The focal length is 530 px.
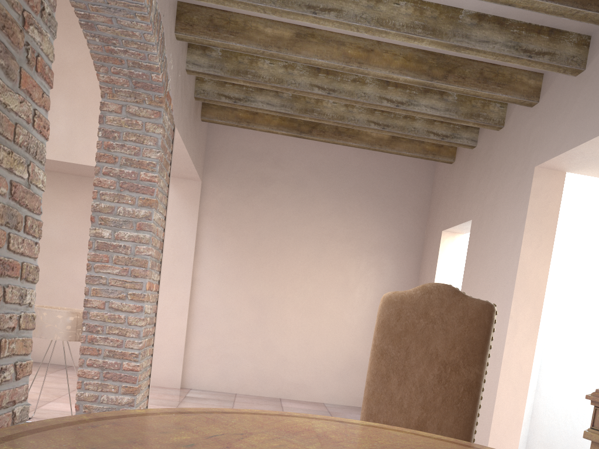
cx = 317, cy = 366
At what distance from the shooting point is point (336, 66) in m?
3.59

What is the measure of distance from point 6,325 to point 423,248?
507cm

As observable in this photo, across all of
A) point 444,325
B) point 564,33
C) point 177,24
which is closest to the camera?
point 444,325

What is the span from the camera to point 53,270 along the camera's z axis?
627cm

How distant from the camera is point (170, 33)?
3.30 m

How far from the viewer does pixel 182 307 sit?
226 inches

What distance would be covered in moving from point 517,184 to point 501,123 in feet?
2.31

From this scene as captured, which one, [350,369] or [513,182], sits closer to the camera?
[513,182]

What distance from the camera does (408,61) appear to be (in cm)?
361

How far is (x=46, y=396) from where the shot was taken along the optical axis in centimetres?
467

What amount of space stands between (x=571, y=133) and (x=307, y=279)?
10.4ft

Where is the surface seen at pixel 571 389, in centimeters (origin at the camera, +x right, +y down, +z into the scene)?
(375, 34, 783)

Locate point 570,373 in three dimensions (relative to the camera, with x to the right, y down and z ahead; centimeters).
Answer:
(377, 11, 790)

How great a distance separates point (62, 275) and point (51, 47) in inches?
201

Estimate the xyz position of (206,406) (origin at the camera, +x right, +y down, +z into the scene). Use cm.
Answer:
(-108, 39, 513)

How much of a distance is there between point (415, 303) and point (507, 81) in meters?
2.51

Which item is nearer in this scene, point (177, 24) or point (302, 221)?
point (177, 24)

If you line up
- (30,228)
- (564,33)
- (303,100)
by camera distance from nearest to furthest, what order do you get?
1. (30,228)
2. (564,33)
3. (303,100)

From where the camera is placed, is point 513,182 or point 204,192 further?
point 204,192

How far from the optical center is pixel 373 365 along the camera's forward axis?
2.21m

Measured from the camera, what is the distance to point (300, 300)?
5.96 meters

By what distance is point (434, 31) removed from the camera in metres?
3.08

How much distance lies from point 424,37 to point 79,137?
3.95 metres
